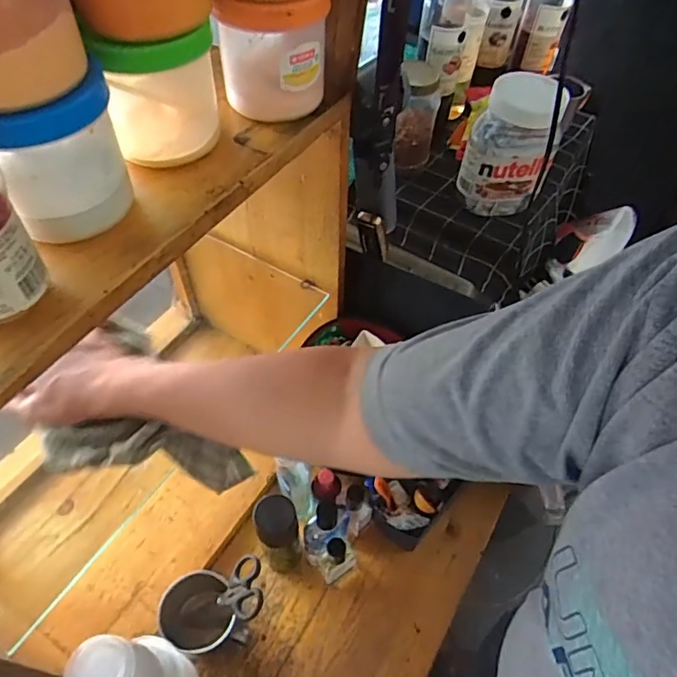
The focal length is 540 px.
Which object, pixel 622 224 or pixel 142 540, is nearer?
pixel 142 540

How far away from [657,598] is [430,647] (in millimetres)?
496

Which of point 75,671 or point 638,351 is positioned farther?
point 75,671

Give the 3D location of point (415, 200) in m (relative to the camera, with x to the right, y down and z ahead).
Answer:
(0.103, -0.186, 0.719)

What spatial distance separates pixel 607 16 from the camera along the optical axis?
3.918ft

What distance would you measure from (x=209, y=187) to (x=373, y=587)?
1.753 ft

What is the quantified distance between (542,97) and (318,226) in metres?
0.278

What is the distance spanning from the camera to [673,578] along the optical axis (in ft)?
0.730

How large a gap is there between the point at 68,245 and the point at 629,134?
143.8 centimetres

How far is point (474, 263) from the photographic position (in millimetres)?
682

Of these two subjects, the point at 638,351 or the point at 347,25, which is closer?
the point at 638,351

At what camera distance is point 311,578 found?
689 mm

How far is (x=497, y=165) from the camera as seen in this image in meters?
0.628

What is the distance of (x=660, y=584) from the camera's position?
0.741ft

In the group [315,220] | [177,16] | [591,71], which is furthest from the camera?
[591,71]

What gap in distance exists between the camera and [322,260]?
0.628 metres

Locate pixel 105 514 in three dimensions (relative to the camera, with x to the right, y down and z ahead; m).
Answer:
(-0.312, 0.235, 0.716)

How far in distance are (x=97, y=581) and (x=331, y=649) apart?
0.297 m

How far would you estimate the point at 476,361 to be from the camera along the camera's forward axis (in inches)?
12.89

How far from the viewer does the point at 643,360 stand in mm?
248

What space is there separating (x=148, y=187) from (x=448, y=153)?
51.1 centimetres

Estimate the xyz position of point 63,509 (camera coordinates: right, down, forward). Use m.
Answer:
(-0.367, 0.228, 0.715)

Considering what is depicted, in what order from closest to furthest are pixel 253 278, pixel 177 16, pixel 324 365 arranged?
pixel 177 16
pixel 324 365
pixel 253 278
